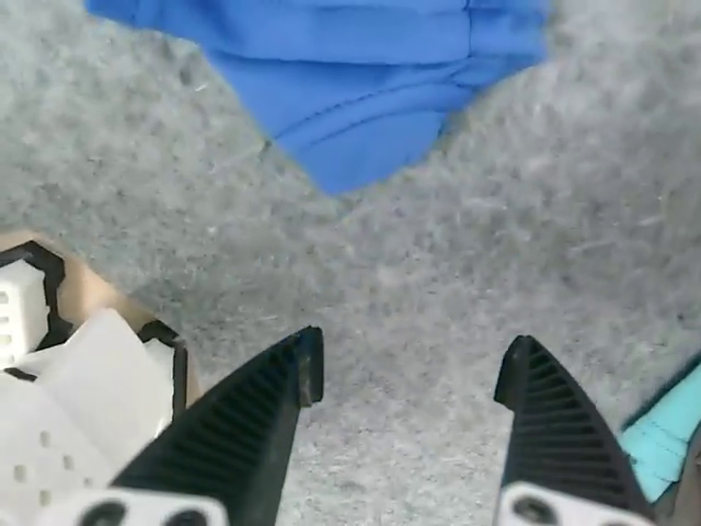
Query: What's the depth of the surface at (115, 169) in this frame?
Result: 0.172 m
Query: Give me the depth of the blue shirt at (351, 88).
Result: 0.164 m
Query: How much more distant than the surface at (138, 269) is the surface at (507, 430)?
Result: 0.039 m
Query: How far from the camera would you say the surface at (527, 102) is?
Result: 0.169 m
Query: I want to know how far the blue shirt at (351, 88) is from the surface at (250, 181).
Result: 0.047 m
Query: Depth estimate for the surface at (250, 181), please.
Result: 0.175 m
